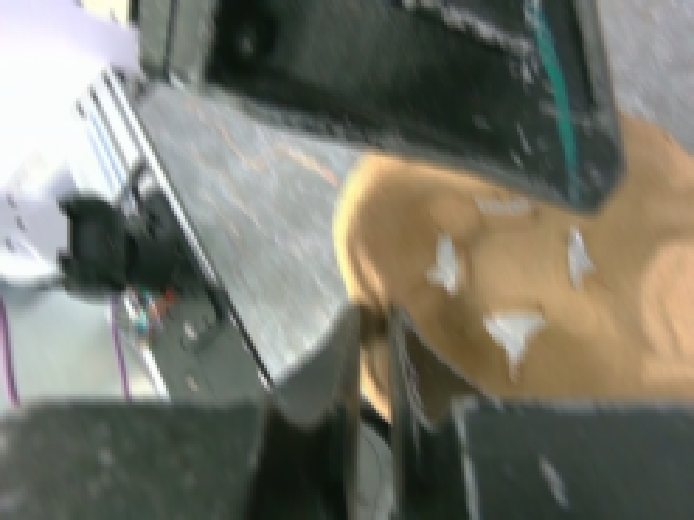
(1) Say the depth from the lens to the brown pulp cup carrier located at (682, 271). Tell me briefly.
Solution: Somewhere near 113 millimetres.
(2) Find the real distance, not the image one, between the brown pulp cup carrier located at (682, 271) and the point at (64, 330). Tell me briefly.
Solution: Somewhere around 678 millimetres.
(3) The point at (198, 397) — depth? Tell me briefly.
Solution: Somewhere near 498 millimetres.
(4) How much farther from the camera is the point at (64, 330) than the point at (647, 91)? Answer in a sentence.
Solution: My estimate is 279 millimetres.
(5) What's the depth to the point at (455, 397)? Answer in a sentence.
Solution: The point at (455, 397) sits about 77 millimetres away.
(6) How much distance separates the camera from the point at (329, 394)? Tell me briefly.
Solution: Somewhere near 79 millimetres.
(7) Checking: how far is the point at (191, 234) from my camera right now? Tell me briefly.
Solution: 544 millimetres or so.
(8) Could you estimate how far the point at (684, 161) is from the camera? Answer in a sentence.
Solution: It's about 107 millimetres away.
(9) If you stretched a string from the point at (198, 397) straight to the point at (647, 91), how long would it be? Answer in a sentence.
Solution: The distance is about 495 millimetres.
